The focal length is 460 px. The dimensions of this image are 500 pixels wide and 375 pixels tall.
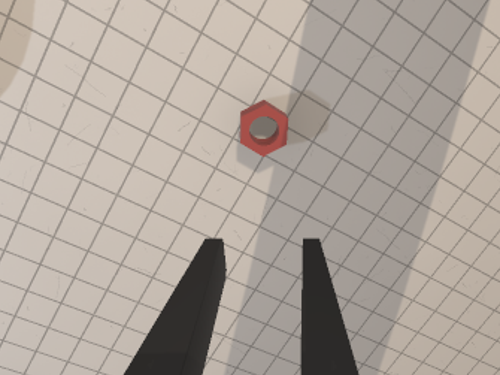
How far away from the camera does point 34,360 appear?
0.238 m

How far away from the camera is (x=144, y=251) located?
219 mm

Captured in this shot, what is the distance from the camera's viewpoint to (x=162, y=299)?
0.229 metres

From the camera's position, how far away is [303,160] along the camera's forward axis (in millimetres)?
206

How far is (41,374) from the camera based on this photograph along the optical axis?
0.792 feet

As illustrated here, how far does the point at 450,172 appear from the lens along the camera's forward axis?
21.1 centimetres

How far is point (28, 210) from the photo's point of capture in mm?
208
